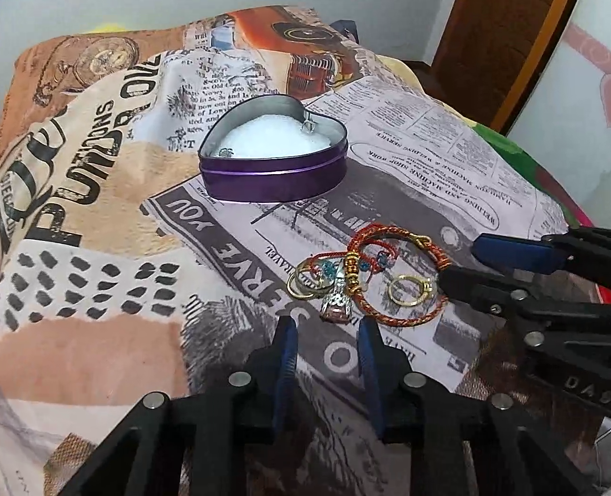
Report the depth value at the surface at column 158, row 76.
24.8 centimeters

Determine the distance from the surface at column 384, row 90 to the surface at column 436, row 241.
22.1 centimeters

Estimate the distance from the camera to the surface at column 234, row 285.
13.6 centimeters

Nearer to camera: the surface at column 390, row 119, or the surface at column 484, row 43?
the surface at column 390, row 119

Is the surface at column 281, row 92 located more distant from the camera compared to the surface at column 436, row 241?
yes

